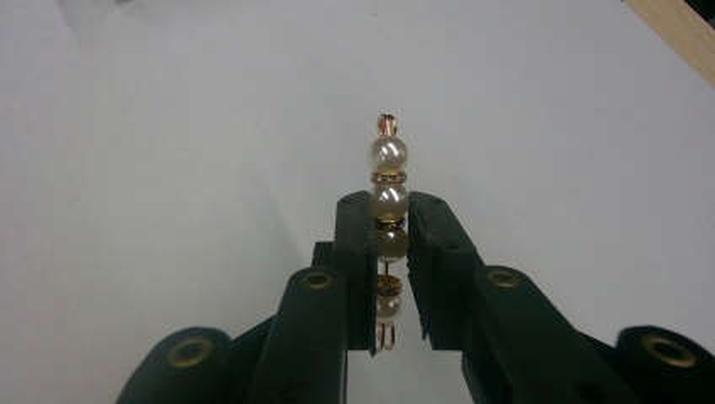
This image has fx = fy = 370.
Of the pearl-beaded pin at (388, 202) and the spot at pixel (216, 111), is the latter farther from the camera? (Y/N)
Y.
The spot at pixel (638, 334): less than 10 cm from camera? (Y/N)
Y.
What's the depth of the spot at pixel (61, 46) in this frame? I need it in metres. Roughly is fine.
Approximately 0.18 m.
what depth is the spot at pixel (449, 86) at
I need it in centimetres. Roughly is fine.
Approximately 21 cm.
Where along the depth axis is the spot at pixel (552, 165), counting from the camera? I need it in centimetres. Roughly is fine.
Approximately 20 cm.
